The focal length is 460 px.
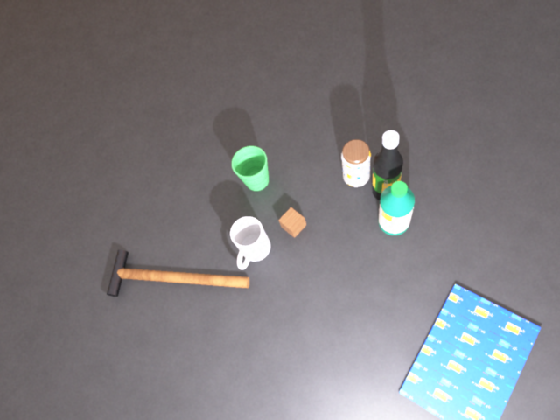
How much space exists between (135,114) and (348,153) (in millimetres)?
659

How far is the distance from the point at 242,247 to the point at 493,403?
0.566 m

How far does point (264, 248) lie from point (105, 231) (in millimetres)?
436

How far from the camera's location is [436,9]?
1.297 meters

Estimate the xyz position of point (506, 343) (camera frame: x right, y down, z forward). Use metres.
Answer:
(0.437, 0.259, 0.920)

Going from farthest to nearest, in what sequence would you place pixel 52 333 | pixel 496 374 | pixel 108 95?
pixel 108 95 → pixel 52 333 → pixel 496 374

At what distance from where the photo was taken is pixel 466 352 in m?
0.924

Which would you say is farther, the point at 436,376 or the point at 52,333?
the point at 52,333

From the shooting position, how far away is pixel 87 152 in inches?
50.83

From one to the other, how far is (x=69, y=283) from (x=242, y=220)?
0.482m

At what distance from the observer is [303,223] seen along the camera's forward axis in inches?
42.37

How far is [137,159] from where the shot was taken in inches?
49.36

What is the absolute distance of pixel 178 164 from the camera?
1226mm

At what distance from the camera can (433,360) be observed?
3.042 feet

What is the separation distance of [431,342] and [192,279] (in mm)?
530

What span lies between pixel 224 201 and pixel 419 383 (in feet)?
1.959

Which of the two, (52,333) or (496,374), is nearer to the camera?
(496,374)

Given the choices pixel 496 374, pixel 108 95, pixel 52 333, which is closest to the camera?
pixel 496 374

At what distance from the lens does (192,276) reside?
3.489 feet

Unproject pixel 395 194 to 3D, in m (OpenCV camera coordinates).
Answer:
(0.224, -0.030, 0.912)

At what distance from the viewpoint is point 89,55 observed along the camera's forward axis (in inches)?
56.96

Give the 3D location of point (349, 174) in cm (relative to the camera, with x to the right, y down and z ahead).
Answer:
(15.8, -8.1, 106.6)
